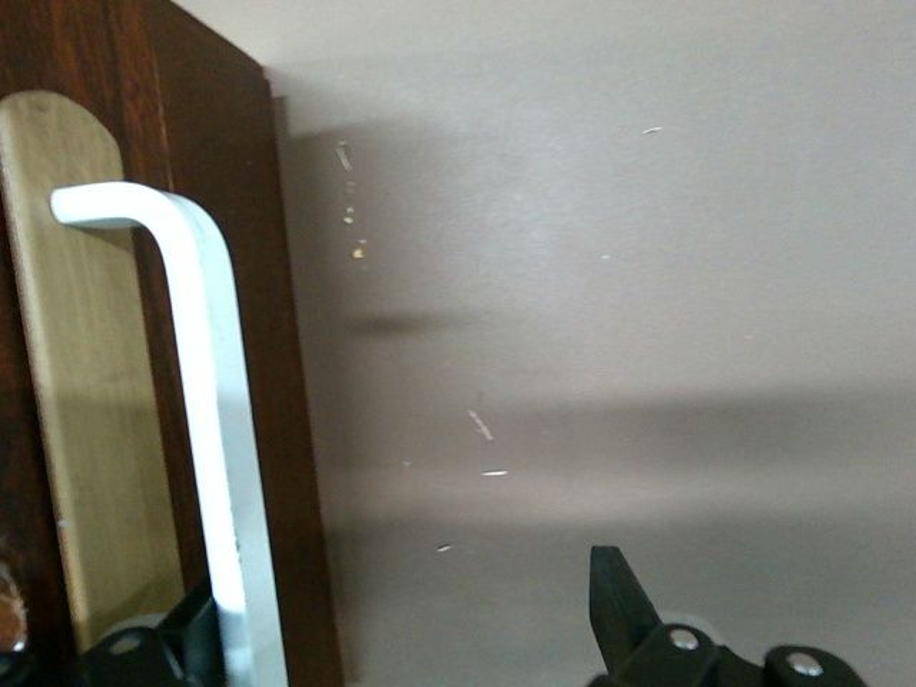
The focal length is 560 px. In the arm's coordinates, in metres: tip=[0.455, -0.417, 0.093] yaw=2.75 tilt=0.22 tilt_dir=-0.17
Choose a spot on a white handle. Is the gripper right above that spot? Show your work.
White handle: at (198, 268)
Spot straight below the gripper: (486, 450)
Gap right in the picture ≈ -0.035 m
Gap up in the picture ≈ 0.086 m
Picture right, in the arm's axes = (cos(yaw), sin(yaw)) = (cos(2.75), sin(2.75)) = (-0.924, 0.382)
Picture up, in the arm's axes = (-sin(yaw), cos(yaw)) = (-0.382, -0.924)
Move = gap right * picture right + gap up * picture up = -0.035 * (-0.924, 0.382) + 0.086 * (-0.382, -0.924) = (-0.001, -0.093) m
New position = tip + move = (0.455, -0.417) + (-0.001, -0.093) = (0.454, -0.510) m
Distance to move = sqrt((-0.001)^2 + (-0.093)^2) = 0.093 m
Lined up (within 0.02 m)? 0.093 >= 0.02, so no
